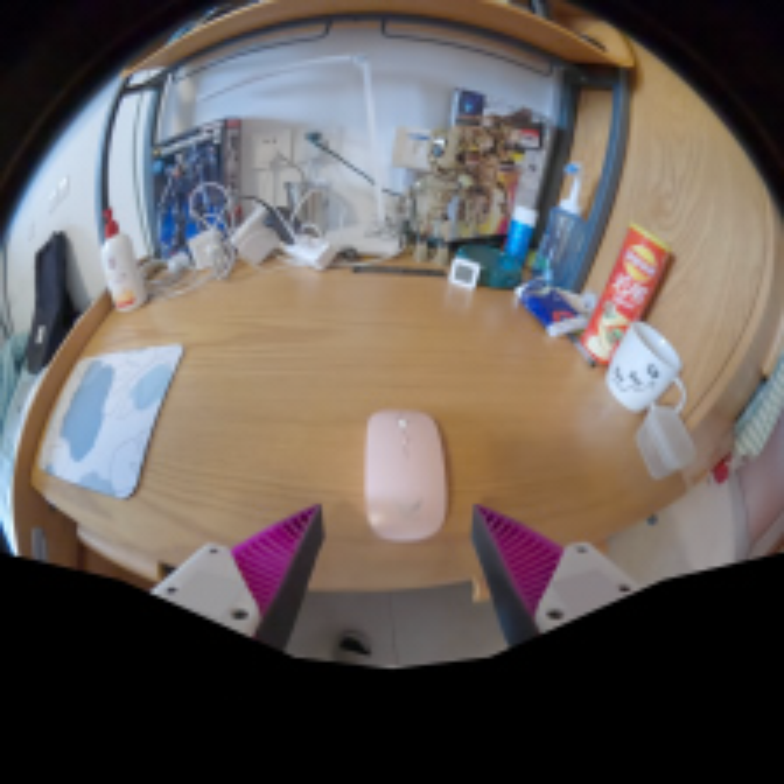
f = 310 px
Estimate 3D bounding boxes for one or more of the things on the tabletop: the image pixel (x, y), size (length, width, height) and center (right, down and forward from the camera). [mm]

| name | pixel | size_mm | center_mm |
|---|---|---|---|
| pink computer mouse | [404, 470] | [107, 60, 20] | [9, 64, 233] |

